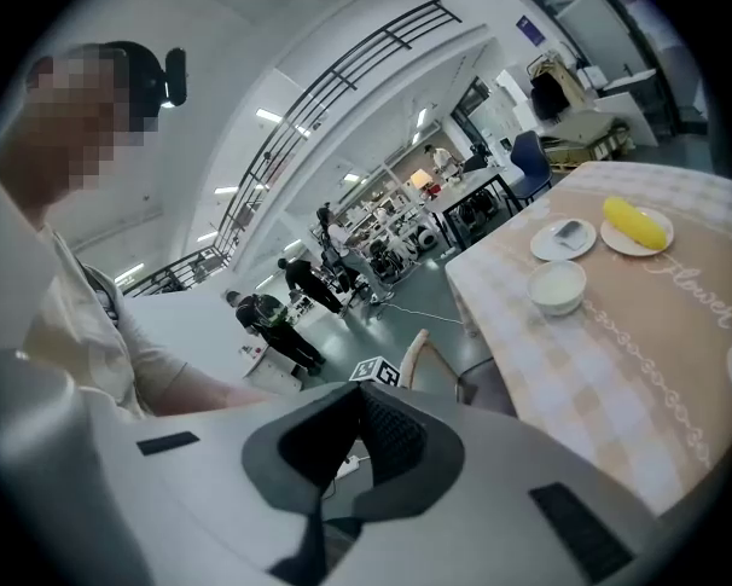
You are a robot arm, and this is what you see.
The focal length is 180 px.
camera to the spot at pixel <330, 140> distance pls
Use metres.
2.55 m
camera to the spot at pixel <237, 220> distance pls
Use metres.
3.79 m
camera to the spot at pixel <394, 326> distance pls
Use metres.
1.99 m
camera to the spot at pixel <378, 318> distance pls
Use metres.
2.41 m
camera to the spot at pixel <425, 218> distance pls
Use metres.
3.11 m
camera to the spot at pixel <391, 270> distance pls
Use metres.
3.15 m
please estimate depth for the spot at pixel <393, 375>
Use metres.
0.36 m
